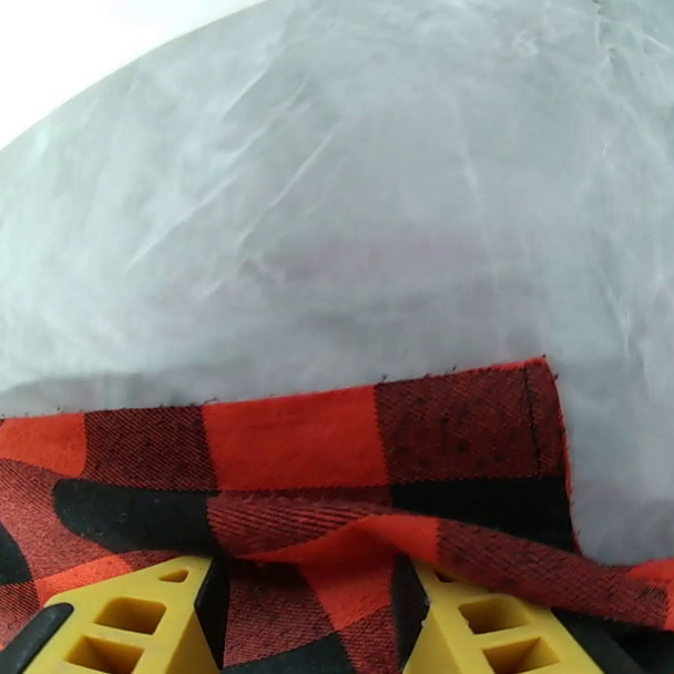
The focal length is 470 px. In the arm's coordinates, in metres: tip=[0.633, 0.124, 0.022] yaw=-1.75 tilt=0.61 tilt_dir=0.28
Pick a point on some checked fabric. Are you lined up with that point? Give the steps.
Checked fabric: pixel (314, 490)
Where the gripper would land if lowered vertically: (321, 570)
Error right in the image: about -0.003 m
Error up in the image: about 0.017 m
Image right, in the arm's axes = (cos(yaw), sin(yaw)) = (cos(-1.75), sin(-1.75)) = (-0.178, -0.984)
Image up, in the arm's axes = (-sin(yaw), cos(yaw)) = (0.984, -0.178)
Move = error right * image right + error up * image up = -0.003 * (-0.178, -0.984) + 0.017 * (0.984, -0.178) = (0.017, 0.000) m
Target = tip + move = (0.633, 0.124) + (0.017, 0.000) = (0.650, 0.124) m
Distance to move = sqrt(0.017^2 + 0.000^2) = 0.017 m
Lined up (within 0.02 m)? 0.017 < 0.02, so yes
